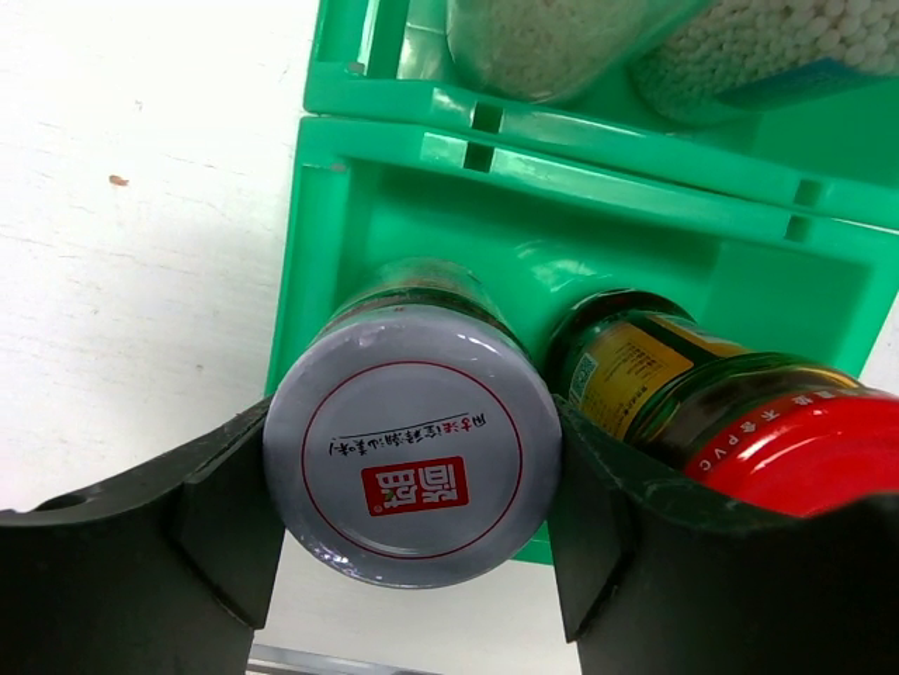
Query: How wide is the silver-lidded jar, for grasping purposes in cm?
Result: 5.9 centimeters
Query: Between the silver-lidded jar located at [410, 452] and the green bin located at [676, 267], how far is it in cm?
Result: 16.3 centimeters
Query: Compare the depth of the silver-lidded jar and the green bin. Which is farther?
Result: the green bin
